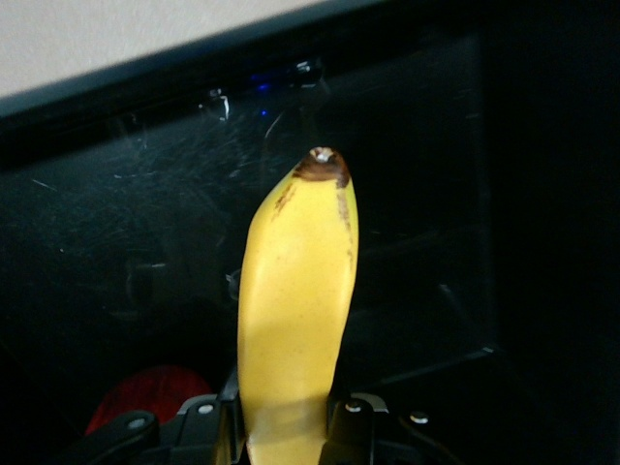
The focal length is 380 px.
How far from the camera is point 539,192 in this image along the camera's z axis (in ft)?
0.61

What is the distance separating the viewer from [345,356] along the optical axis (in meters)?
0.26

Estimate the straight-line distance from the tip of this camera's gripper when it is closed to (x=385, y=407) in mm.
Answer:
45

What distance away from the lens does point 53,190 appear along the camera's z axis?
19.1 centimetres

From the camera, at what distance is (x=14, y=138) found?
17.5 centimetres

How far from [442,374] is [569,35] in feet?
0.71

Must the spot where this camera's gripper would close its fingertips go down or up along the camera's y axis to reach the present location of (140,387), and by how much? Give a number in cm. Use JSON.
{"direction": "down", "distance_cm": 2.5}

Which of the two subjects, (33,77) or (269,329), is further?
(33,77)

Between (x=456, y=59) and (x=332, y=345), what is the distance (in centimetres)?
15.4

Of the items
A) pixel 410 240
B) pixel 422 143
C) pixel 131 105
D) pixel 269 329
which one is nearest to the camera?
pixel 269 329

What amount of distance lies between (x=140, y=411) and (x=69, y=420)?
0.643ft

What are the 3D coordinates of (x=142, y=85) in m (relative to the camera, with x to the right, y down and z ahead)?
(-0.076, -0.067, 0.166)

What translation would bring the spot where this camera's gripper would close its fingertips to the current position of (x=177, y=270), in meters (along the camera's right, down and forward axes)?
(-0.068, -0.042, 0.053)

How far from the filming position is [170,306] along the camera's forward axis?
8.94 inches

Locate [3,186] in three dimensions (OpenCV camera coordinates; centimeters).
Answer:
(-15.6, -2.5, 18.7)

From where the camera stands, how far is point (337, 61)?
7.10 inches

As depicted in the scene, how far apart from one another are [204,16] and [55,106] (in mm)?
77

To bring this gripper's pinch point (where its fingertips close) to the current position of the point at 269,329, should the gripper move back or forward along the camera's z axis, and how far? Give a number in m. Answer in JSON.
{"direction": "back", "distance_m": 0.045}

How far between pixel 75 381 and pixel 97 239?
106 millimetres

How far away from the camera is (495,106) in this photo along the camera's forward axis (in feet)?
0.63

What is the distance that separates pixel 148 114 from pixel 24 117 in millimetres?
51

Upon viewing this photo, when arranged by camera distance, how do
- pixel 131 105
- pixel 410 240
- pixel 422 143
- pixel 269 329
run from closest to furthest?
pixel 269 329 → pixel 131 105 → pixel 422 143 → pixel 410 240

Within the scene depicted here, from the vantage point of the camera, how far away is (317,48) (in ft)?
0.57

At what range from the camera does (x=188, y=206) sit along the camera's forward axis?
0.664ft

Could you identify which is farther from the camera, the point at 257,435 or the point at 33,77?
the point at 33,77

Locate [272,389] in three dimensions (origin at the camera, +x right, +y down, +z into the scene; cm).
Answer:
(-1.4, 5.2, 12.7)

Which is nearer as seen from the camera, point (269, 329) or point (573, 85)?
point (269, 329)
